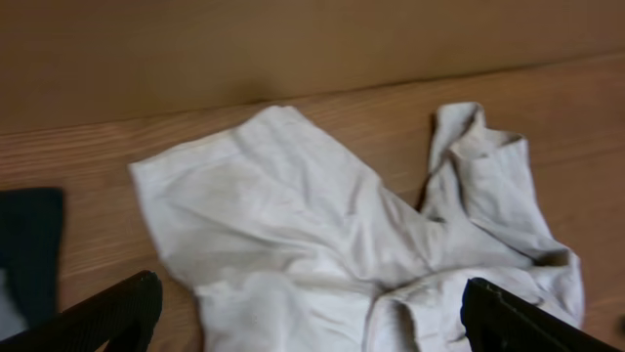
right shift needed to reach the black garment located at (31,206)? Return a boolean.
False
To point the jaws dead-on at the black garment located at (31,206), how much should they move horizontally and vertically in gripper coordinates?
It's 28.4 cm left and 9.4 cm down in the gripper's frame.
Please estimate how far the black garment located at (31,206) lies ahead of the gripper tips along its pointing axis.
Around 19.9 cm to go.
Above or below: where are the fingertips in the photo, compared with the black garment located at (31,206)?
In the photo, the fingertips are below the black garment located at (31,206).
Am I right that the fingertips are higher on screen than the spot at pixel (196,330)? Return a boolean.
True.
